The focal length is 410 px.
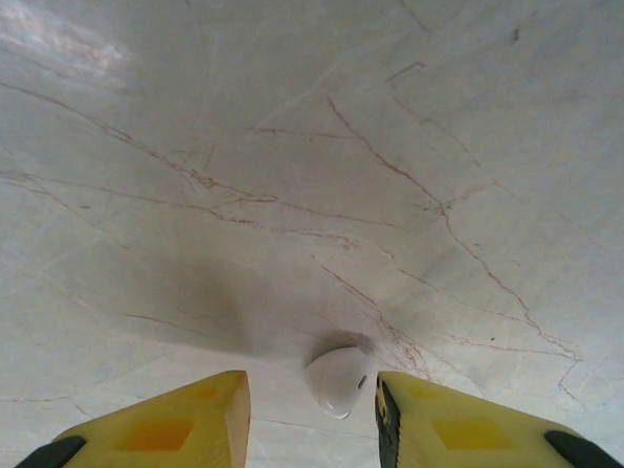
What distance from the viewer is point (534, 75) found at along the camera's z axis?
5.4 cm

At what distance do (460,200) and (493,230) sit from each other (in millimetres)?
11

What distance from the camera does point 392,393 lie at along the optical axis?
77mm

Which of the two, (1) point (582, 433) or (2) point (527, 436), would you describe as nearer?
(2) point (527, 436)

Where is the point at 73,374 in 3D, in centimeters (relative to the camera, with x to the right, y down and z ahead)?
(-5.9, 3.5, 10.1)

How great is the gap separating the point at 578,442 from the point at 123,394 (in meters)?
0.10

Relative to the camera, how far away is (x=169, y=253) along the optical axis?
0.239 feet

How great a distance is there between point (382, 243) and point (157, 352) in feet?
0.20

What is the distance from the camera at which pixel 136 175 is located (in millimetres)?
61

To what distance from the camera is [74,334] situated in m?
0.09

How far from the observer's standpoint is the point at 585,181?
6.8cm

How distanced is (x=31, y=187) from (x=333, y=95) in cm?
4.7

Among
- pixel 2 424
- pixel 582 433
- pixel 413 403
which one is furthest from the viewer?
pixel 582 433

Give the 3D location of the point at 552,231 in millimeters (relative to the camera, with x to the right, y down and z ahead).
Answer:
(44, 0, 76)

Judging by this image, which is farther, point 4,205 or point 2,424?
point 2,424

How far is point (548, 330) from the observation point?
3.97 inches

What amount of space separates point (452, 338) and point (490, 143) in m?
0.06

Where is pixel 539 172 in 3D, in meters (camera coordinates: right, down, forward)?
(0.036, -0.010, 0.066)

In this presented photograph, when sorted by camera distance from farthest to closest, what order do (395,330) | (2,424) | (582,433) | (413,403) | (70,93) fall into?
(582,433), (2,424), (395,330), (413,403), (70,93)

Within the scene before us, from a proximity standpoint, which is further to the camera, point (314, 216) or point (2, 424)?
point (2, 424)

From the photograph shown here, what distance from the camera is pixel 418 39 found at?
50 mm

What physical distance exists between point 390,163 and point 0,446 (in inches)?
5.98

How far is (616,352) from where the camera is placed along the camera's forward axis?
111 millimetres
